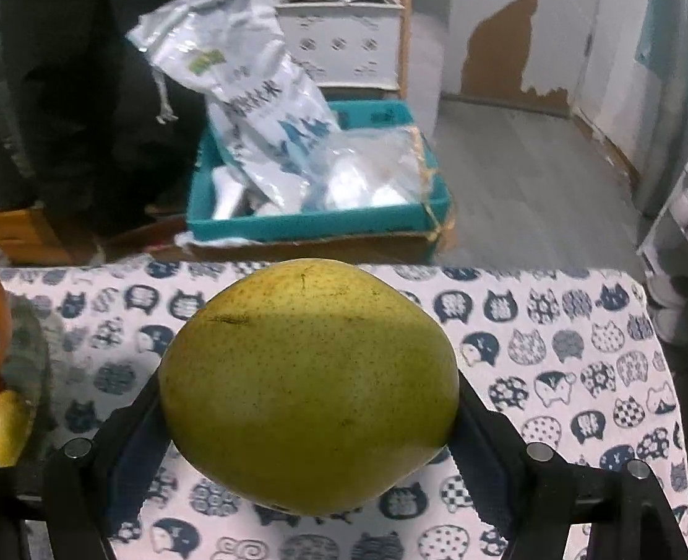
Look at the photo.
Please tell me whether the surface at (515,1) or the surface at (2,175) is farther from the camera. Answer: The surface at (515,1).
Where along the depth axis is the surface at (83,175), counting from the camera, in cm? Answer: 50.2 cm.
Camera distance of the surface at (597,153), in cm? Answer: 129.9 cm.
Find the depth of the surface at (418,147). Report lengths in cm. Answer: 43.2 cm.
Let me know the depth of the surface at (336,518). Report lengths in cm. Answer: 25.6 cm.
The surface at (431,124): more than 60 cm from the lens or not? Answer yes or no. Answer: Yes.
